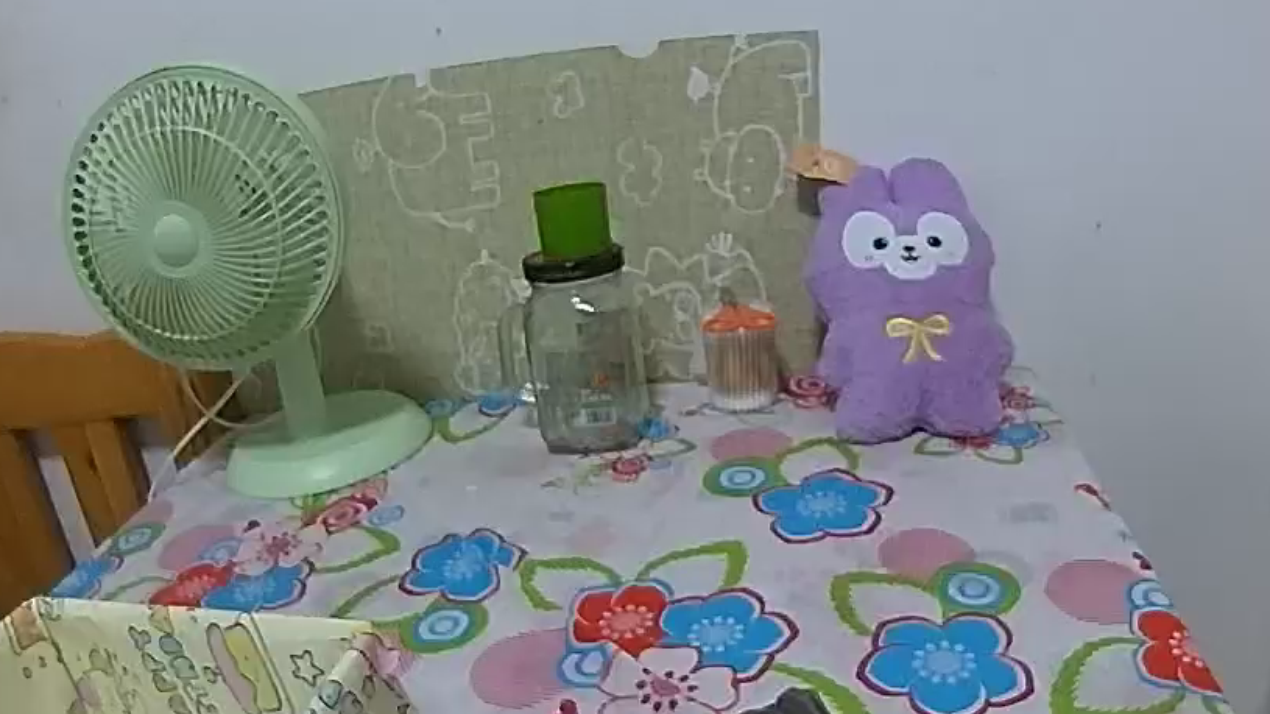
Would a left-to-right scan of this photo reach the green lid before the green desk fan? Format: JSON
=> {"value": "no"}
Listing the green lid and the green desk fan by position from left to right, someone accidentally reversed the order. Which ended up last, the green desk fan or the green lid? Format: JSON
=> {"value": "the green desk fan"}
